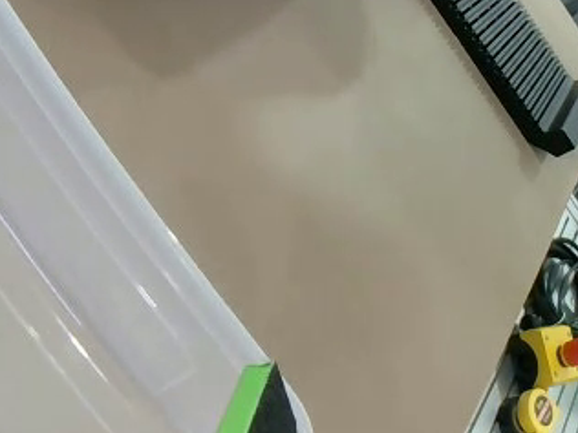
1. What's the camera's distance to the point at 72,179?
Close to 31.2 cm.
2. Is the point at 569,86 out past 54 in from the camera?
No.
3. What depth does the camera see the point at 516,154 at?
I'd estimate 74.7 cm.
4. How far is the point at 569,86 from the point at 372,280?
Around 52.3 cm, point to point.
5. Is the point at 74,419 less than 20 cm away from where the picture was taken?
No.
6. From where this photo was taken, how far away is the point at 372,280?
Its depth is about 52.3 cm.
